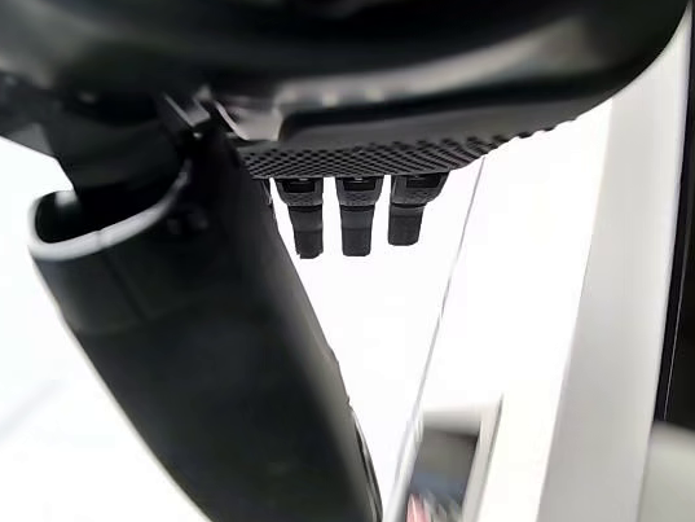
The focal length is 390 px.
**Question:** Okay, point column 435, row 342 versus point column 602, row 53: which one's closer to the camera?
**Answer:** point column 602, row 53

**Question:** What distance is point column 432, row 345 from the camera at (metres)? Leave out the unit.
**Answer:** 0.697

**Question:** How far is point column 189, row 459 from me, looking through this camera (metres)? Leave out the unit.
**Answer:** 0.062

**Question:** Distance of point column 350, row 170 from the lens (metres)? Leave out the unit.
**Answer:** 0.090

